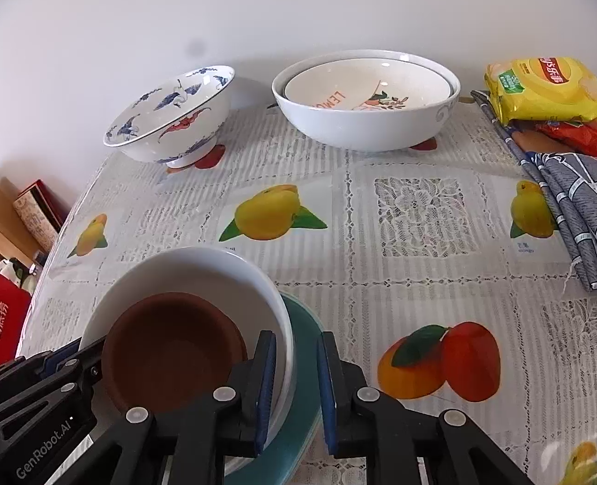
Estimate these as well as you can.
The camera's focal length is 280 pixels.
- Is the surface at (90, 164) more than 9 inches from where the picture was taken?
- Yes.
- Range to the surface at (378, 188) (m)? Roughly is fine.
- About 0.24 metres.
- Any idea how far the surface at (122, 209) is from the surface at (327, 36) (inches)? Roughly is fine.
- About 14 inches.
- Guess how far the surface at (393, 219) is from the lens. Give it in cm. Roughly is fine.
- About 22 centimetres.
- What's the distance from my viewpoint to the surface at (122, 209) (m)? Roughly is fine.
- About 0.31 metres.
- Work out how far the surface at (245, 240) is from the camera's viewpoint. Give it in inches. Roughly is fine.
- About 9 inches.
